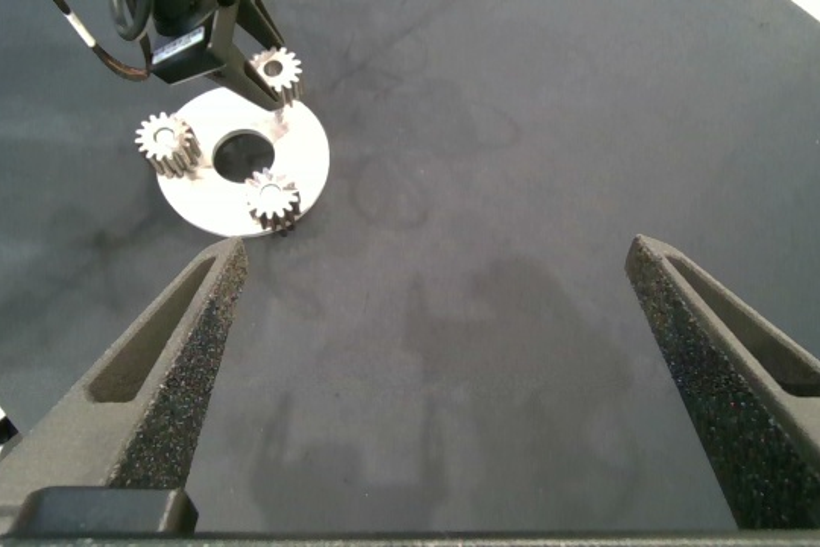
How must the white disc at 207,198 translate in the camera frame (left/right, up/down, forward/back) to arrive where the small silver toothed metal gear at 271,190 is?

0.053 metres right / 0.004 metres up / 0.011 metres back

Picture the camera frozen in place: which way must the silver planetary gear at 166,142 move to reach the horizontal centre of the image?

Right

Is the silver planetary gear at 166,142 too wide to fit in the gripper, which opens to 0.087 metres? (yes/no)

No

